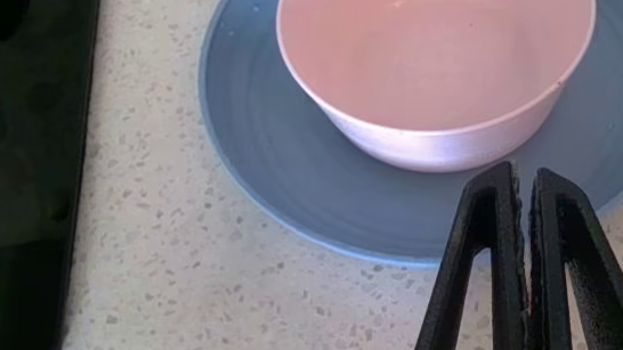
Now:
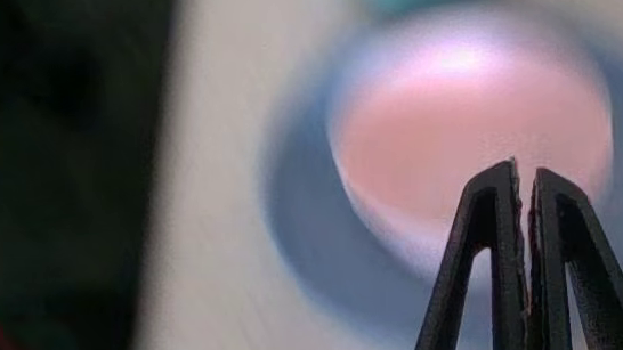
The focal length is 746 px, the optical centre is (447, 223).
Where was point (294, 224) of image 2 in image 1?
[239, 129]
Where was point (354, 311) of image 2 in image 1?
[308, 222]
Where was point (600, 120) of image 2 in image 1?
out of view
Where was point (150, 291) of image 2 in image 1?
[84, 214]
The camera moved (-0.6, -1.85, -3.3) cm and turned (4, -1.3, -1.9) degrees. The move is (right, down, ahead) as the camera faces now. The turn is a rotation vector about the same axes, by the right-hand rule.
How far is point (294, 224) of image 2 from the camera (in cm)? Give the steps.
In image 1: (239, 129)
Lens distortion: small
Corrected for the turn = (239, 129) rotated by (-4, 1.3, 1.9) degrees = (261, 175)
Parallax in y = 175 − 224 = -49 px
Pixels from centre = 175 − 223 = -48 px
Depth = (focal length × move down − pixels from centre × move ahead) / parallax = (746 × (-1.85) − (-48) × (-3.3)) / (-49) = (-1380.1 − 158.4) / (-49) = -1538.5 / (-49) = 31.4 cm
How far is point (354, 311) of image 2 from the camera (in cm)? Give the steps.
In image 1: (308, 222)
Lens distortion: small
Corrected for the turn = (308, 222) rotated by (-4, 1.3, 1.9) degrees = (324, 270)
Parallax in y = 270 − 311 = -41 px
Pixels from centre = 270 − 223 = 47 px
Depth = (focal length × move down − pixels from centre × move ahead) / parallax = (746 × (-1.85) − 47 × (-3.3)) / (-41) = (-1380.1 − (-155.1)) / (-41) = -1225 / (-41) = 29.9 cm
